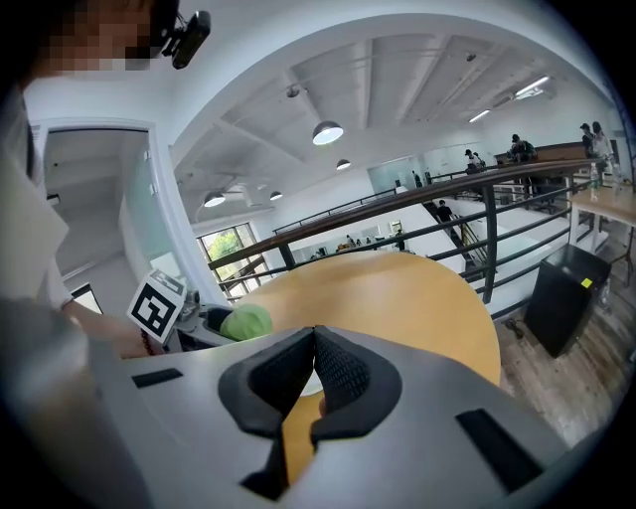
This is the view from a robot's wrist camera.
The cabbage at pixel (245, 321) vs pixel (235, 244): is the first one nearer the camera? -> Yes.
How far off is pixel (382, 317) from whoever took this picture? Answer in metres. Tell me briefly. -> It's 0.350 m away.
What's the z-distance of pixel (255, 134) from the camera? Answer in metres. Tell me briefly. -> Approximately 3.346 m.
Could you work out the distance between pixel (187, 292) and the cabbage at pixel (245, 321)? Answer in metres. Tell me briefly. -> Roughly 0.112 m.
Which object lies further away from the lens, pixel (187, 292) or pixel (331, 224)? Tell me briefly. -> Probably pixel (331, 224).
